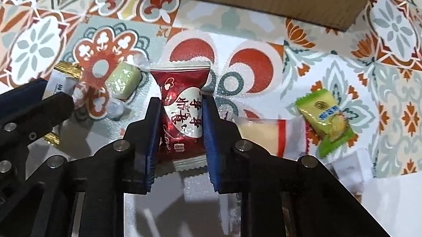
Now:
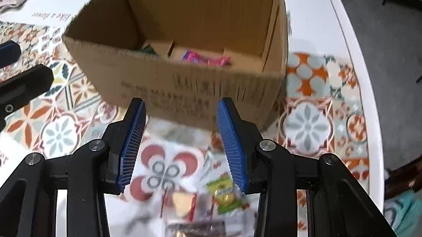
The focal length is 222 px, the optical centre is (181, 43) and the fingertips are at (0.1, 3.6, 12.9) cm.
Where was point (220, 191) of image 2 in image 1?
[321, 113]
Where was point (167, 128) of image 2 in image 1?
[213, 13]
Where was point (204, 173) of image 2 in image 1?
[286, 85]
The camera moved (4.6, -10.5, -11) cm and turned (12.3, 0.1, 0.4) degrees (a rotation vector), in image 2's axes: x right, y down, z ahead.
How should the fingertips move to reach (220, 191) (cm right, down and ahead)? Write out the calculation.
Same point in image 1: (321, 113)
Lens distortion: too large to triangulate
Depth ≈ 21.6 cm
Right of the camera ≈ 4.6 cm
Down from the camera ≈ 17.4 cm
From the fingertips = (right, down, depth) - fingertips = (4.6, 17.4, 21.6) - (0.1, 3.6, 12.9) = (4.5, 13.8, 8.7) cm
Between the fingers? no
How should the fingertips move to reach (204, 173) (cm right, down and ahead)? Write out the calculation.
Same point in image 1: (286, 85)
Lens distortion: noticeable, but triangulation still works here
Corrected for the turn = (286, 85) rotated by (-12.3, -0.1, -0.4) degrees = (293, 136)
Shift in x = 293 - 204 = 89 px
Pixels from centre = 293 - 181 = 112 px
Depth = (focal length × move right - pixels from centre × move ahead) / shift = (222 × 4.6 - 112 × (-11)) / 89 = (1021.2 - (-1232)) / 89 = 2253.2 / 89 = 25.3 cm
Right of the camera ≈ 3.0 cm
Down from the camera ≈ 17.0 cm
From the fingertips = (right, down, depth) - fingertips = (3.0, 17.0, 25.3) - (0.1, 3.6, 12.9) = (2.9, 13.4, 12.4) cm
Between the fingers? no
